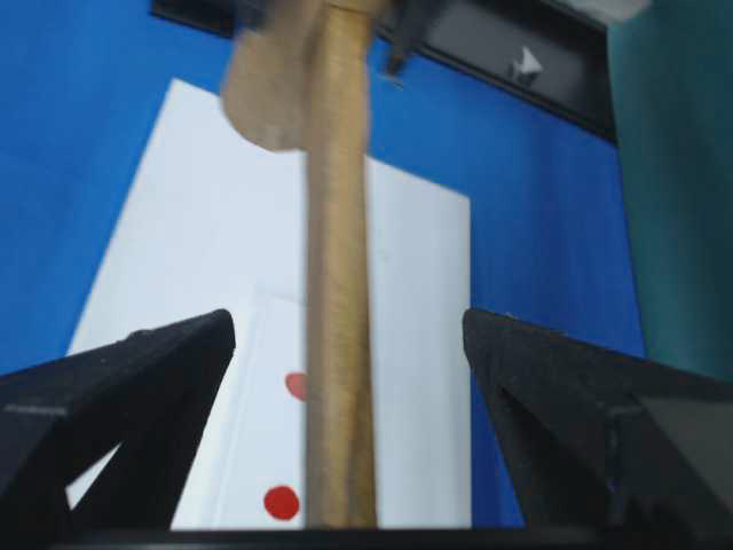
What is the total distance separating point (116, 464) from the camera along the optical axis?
4.60 inches

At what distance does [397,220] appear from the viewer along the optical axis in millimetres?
514

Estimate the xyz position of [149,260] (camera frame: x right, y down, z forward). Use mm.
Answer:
(-118, -14, 412)

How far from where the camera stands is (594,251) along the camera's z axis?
23.11 inches

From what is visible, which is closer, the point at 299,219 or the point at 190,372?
the point at 190,372

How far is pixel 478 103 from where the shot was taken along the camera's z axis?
63.1cm

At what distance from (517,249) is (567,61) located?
27.8 cm

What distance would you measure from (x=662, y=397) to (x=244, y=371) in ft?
1.049

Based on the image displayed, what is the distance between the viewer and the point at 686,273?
0.533 metres

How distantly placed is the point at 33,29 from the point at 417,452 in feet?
1.158

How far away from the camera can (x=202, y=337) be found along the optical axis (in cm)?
13.6

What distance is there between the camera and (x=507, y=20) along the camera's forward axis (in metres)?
0.726

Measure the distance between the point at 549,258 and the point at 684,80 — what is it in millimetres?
170

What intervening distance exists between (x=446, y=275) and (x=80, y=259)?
23.4 cm

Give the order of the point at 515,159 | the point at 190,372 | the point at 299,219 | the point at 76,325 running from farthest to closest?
the point at 515,159, the point at 299,219, the point at 76,325, the point at 190,372

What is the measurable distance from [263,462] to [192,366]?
9.57 inches

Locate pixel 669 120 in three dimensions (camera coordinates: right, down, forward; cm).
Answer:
(23.7, -12.7, 57.4)

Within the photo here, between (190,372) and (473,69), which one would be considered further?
(473,69)

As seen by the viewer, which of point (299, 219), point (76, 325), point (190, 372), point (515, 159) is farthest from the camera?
point (515, 159)

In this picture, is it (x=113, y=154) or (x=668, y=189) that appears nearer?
(x=113, y=154)

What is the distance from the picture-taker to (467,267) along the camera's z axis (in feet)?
1.697

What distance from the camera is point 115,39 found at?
19.46 inches

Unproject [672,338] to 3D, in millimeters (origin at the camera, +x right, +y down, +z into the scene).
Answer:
(224, 38, 537)
